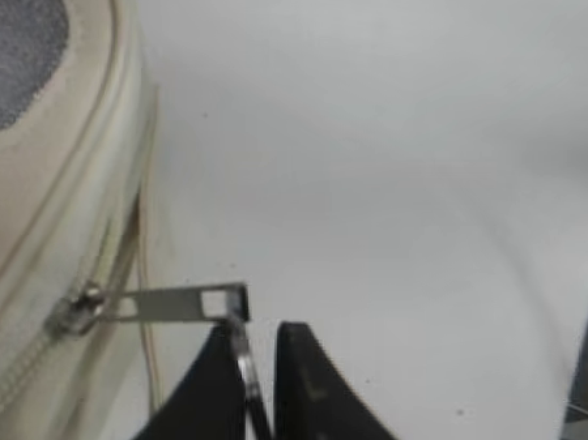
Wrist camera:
### What's the range from the camera to the spot at pixel (388, 261)?
A. 10.5in
B. 15.6in
C. 34.4in
D. 23.1in
A.

### The spot at pixel (542, 376) — depth?
A. 16.5in
B. 10.0in
B.

### Does the spot at pixel (548, 319) appear closer to the camera than the spot at pixel (481, 15) in this picture?
A. Yes
B. No
A.

